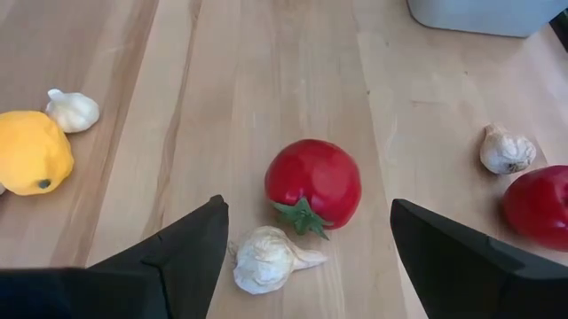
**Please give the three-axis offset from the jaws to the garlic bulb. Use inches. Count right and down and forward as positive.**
[-0.9, 2.6, 2.0]

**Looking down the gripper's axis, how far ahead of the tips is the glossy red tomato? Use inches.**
2.9

